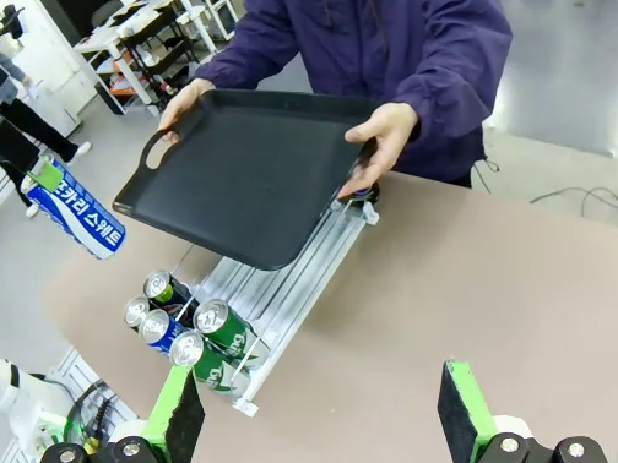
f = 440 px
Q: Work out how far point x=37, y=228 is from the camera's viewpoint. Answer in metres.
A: 2.877
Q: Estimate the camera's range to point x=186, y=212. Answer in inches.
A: 25.3
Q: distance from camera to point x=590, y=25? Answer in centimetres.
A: 217.0
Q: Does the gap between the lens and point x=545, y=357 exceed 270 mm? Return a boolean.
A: True
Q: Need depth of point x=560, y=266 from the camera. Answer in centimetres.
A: 56.5
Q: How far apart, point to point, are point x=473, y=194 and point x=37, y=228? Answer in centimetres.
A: 315.1
